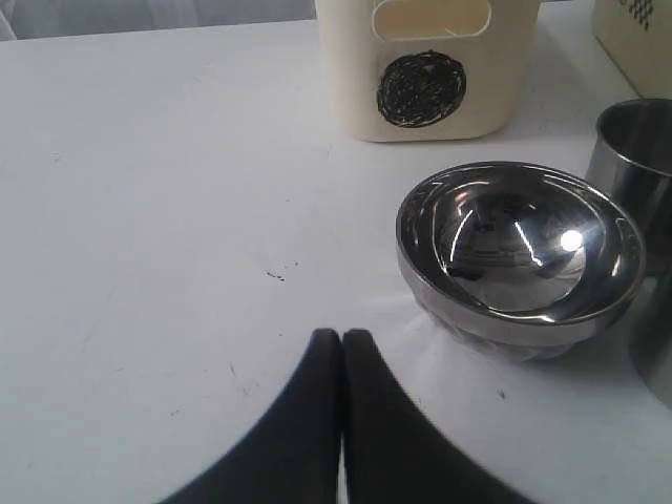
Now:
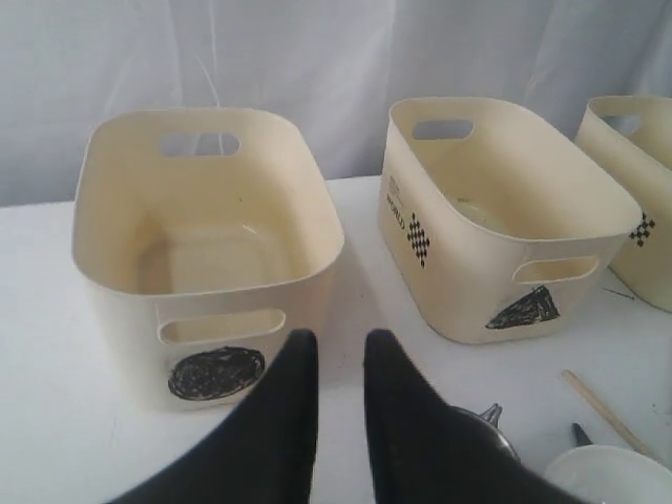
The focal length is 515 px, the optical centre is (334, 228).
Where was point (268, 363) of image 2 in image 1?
[468, 84]
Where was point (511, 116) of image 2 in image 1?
out of view
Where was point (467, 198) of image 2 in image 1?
out of view
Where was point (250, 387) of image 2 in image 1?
[449, 118]
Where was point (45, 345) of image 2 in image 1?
[275, 101]
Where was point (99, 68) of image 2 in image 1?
out of view
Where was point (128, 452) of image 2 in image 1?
[339, 160]
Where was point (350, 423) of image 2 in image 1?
[549, 162]
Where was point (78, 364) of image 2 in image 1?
[300, 112]
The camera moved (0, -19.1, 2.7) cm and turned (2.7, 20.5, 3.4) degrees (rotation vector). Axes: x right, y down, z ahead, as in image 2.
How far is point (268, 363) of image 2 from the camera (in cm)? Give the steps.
Same point in image 1: (468, 84)
Lens distortion: small
With the camera's turn undone = (468, 84) rotated by (-2.7, -20.5, -3.4) degrees = (273, 111)
Parallax in y = 111 - 363 = -252 px
Pixels from centre = 111 - 228 = -117 px
Depth = (focal length * move down - pixels from centre * move ahead) / parallax = (515 * (-19.1) - (-117) * 2.7) / (-252) = (-9836.5 - (-315.9)) / (-252) = -9520.6 / (-252) = 37.8 cm
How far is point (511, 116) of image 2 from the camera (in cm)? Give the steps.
Same point in image 1: out of view, so can't triangulate
Depth by eye ≈ 55.9 cm
